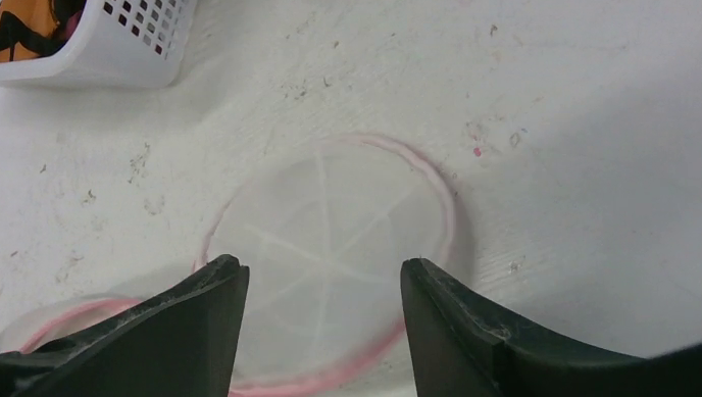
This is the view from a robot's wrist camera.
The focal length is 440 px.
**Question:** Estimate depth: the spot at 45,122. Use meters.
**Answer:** 0.464 meters from the camera.

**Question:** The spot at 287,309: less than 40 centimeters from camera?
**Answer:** yes

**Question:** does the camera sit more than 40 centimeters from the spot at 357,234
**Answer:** no

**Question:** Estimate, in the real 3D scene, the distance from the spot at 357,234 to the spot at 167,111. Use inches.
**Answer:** Best guess: 8.6 inches.

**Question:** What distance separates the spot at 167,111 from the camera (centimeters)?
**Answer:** Estimated at 37.7 centimeters.

